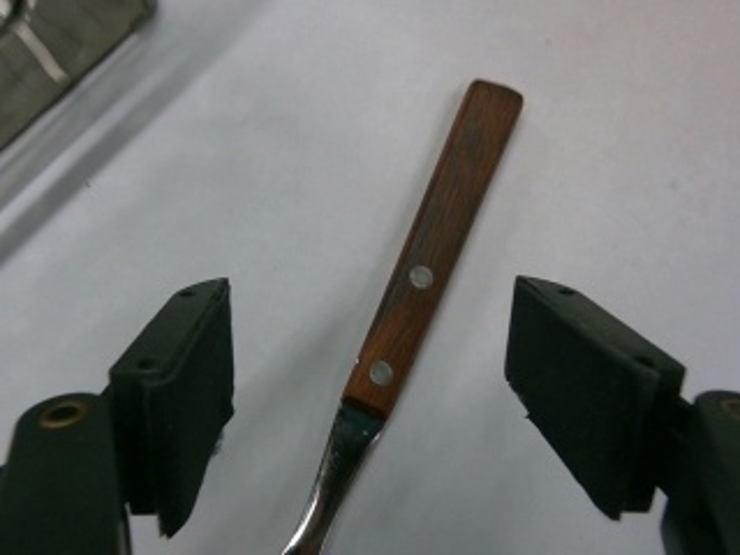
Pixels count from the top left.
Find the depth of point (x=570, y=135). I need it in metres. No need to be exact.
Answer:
Around 0.15 metres.
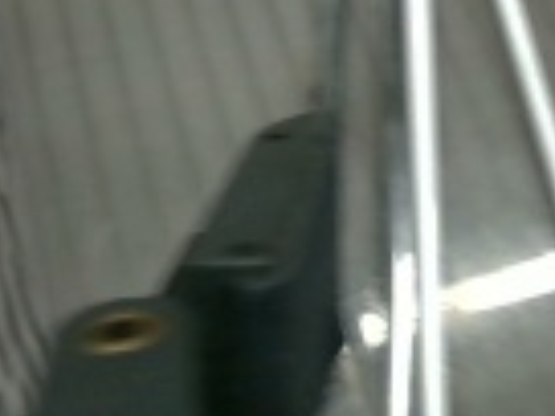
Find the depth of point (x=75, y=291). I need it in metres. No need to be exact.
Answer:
Around 0.21 metres.
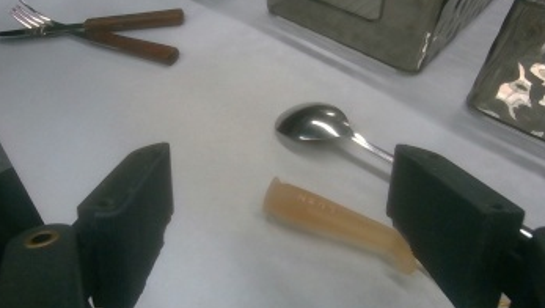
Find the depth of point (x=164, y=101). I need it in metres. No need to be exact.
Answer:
Around 0.25 metres.
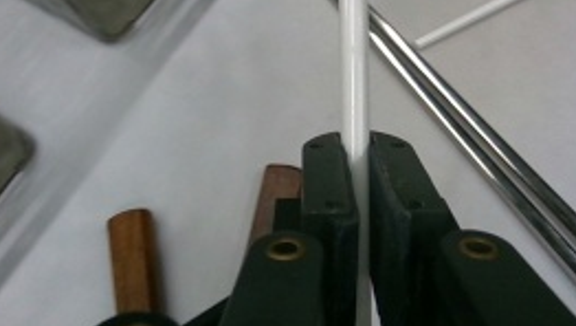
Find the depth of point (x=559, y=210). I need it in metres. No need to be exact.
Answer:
Around 0.17 metres.
